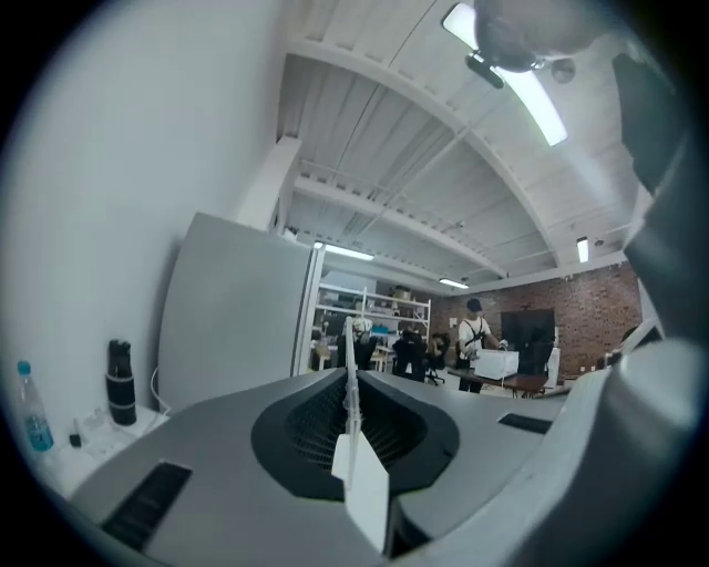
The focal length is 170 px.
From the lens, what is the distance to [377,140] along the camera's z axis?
1.38 m

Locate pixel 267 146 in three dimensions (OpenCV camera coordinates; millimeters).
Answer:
(-748, -1189, 1127)

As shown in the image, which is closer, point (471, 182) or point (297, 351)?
point (297, 351)

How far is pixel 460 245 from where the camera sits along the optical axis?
3005mm

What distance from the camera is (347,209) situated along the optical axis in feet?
8.44

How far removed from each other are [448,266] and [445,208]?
2.31 metres

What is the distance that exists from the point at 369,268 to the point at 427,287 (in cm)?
184.5

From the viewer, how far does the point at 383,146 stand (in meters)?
1.44

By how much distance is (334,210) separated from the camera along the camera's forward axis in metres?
2.63

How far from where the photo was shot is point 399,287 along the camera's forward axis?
411.0 cm

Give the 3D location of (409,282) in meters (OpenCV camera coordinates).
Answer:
(1.561, -0.003, 4.569)

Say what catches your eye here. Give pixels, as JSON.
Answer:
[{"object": "thin card holder", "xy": [349, 371]}]

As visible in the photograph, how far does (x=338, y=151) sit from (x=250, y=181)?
1.03 metres

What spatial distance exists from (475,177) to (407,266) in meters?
2.88

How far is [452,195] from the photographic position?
74.98 inches

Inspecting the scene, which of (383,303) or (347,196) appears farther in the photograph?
(383,303)

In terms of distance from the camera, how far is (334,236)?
3467 mm

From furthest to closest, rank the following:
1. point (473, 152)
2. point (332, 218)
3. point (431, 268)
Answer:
point (431, 268) → point (332, 218) → point (473, 152)
